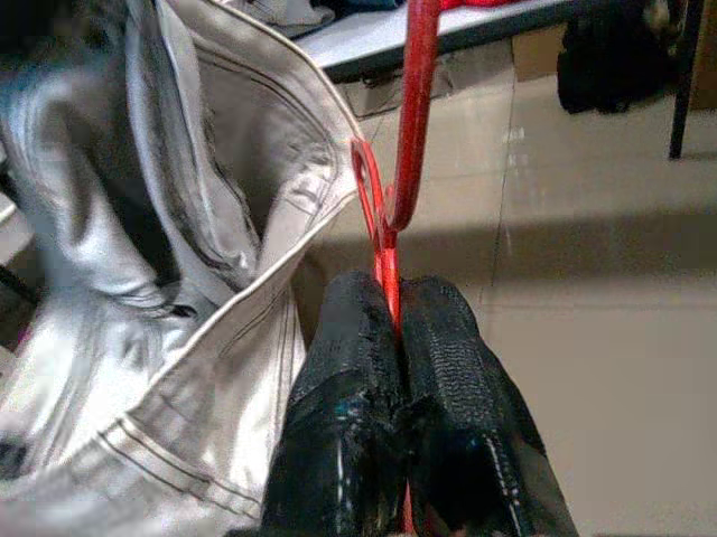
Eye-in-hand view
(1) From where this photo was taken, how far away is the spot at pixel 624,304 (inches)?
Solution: 36.5in
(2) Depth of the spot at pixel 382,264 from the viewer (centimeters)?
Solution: 9.2cm
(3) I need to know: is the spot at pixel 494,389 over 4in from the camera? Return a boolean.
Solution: False
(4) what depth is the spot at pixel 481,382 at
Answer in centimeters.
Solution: 6.1cm
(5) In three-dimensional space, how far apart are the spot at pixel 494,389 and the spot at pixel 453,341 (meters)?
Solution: 0.010m
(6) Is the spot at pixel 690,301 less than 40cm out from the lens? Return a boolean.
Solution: False
